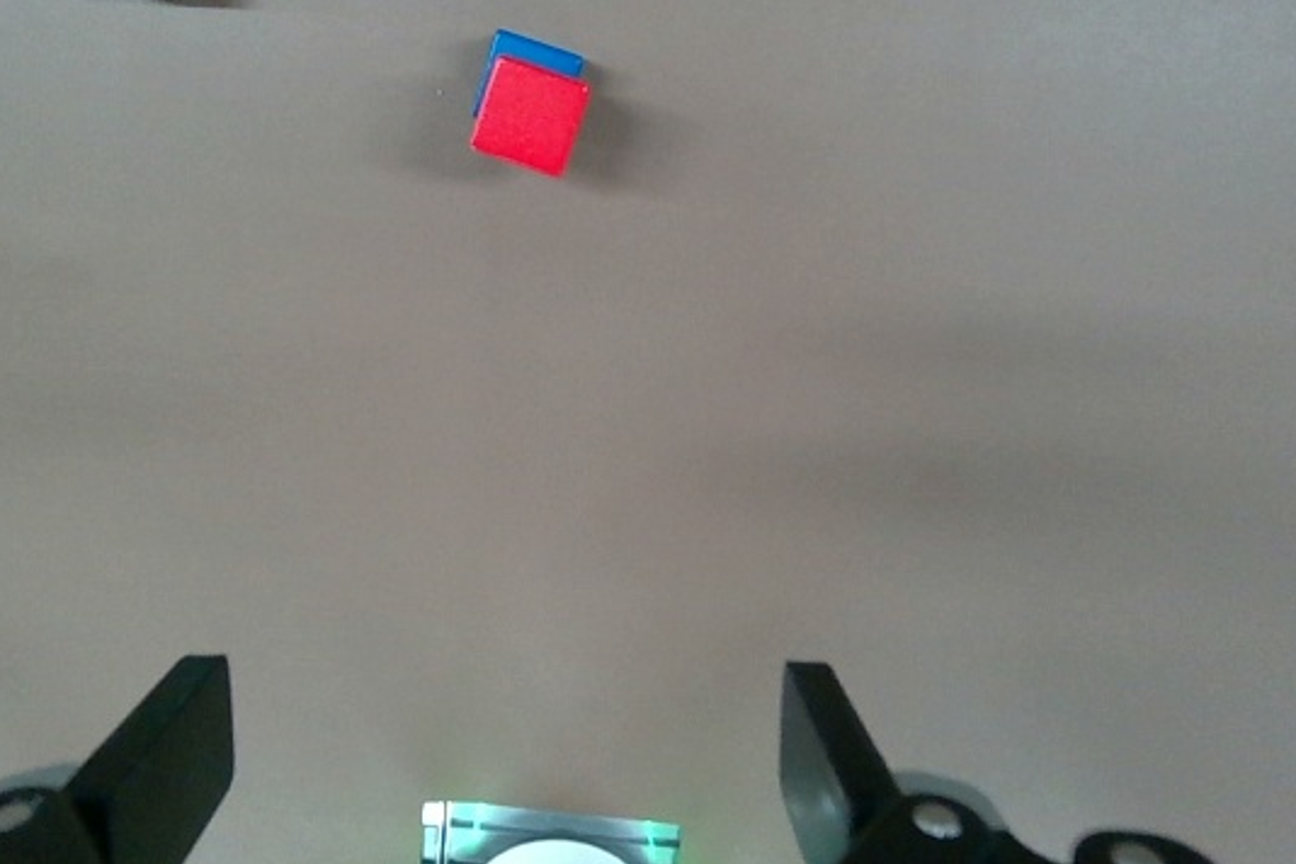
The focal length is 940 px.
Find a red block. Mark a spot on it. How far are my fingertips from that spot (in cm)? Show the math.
Where the fingertips would meet: at (516, 685), depth ≈ 16.4 cm
Red block: at (532, 108), depth ≈ 47.3 cm
Ahead = object depth - fingertip depth = 47.3 - 16.4 = 30.9 cm
Right of the fingertips ≈ -1.2 cm
Down from the fingertips ≈ -17.8 cm
Straight-line distance = √(ahead² + right² + down²) = √(30.9² + (-1.2)² + (-17.8)²) = 35.7 cm
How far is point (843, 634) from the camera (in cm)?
66.0
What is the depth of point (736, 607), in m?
0.656
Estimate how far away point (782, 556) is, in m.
0.644
